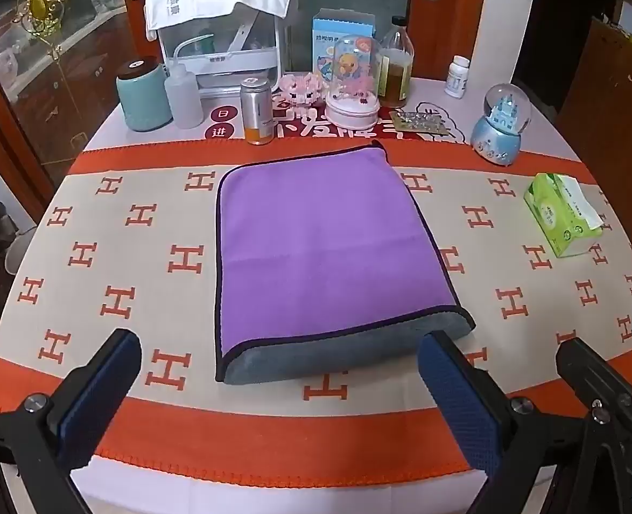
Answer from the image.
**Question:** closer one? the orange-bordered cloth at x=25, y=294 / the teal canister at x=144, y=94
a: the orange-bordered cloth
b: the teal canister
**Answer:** a

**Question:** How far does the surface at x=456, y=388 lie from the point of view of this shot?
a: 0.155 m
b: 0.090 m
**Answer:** b

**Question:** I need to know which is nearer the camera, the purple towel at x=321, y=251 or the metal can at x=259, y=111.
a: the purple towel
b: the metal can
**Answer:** a

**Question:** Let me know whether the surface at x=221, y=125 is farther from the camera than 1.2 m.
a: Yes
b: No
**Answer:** b

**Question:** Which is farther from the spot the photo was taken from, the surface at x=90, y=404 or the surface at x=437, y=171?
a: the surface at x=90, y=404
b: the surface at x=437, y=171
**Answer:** b

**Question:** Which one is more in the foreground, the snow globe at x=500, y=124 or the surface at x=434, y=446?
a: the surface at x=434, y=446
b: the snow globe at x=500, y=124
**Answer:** a

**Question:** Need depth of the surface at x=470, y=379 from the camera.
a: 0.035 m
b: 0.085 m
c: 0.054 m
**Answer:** b

